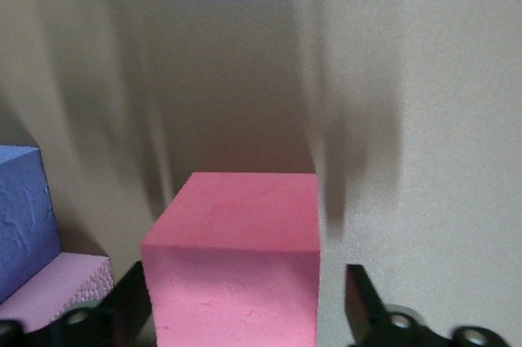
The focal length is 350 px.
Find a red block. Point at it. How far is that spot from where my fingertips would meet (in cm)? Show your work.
Where the fingertips would meet: pixel (250, 284), depth ≈ 16.4 cm
Red block: pixel (238, 279), depth ≈ 11.5 cm
Forward = object depth - fingertip depth = 11.5 - 16.4 = -4.9 cm
Right of the fingertips ≈ -0.1 cm
Down from the fingertips ≈ -2.0 cm
Total distance = sqrt(forward^2 + right^2 + down^2) = sqrt((-4.9)^2 + (-0.1)^2 + (-2.0)^2) = 5.3 cm
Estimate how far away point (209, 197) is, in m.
0.144
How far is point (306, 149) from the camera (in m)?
0.159
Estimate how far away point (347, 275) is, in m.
0.148
